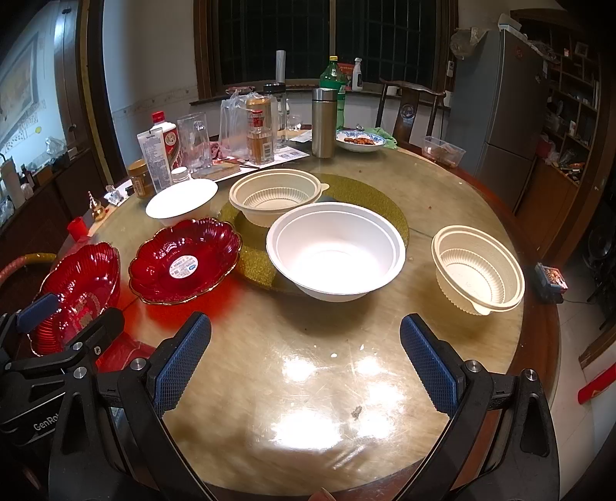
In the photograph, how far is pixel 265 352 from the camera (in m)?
0.246

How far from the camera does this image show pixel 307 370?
231 millimetres

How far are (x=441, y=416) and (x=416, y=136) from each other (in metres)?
1.741

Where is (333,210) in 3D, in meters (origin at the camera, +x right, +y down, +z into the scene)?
(0.038, -0.056, 0.310)

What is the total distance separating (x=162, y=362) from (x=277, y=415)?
17.2cm

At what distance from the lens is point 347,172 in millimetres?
566

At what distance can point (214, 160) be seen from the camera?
593mm

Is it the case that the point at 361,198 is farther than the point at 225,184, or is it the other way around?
the point at 225,184

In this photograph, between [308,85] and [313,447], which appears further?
[308,85]

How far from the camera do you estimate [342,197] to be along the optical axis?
44.2 cm

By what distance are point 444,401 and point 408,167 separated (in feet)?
2.243

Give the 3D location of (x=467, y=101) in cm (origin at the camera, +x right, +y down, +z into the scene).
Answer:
(109.1, -101.4, 107.5)

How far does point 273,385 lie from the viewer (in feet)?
0.715

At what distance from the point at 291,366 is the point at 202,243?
21.0 cm

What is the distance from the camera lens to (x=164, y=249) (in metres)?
0.305

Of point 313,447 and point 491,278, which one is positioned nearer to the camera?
point 313,447

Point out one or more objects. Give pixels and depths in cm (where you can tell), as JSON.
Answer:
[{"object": "chair", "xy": [410, 110], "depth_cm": 114.3}, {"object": "steel flask", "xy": [323, 121], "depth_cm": 52.8}, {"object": "large white bowl", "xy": [337, 250], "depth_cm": 31.3}, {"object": "shallow white bowl", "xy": [180, 202], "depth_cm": 37.2}, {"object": "grey refrigerator", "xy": [508, 105]}, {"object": "gold turntable", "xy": [389, 208], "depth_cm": 41.9}]

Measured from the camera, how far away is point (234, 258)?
270 mm
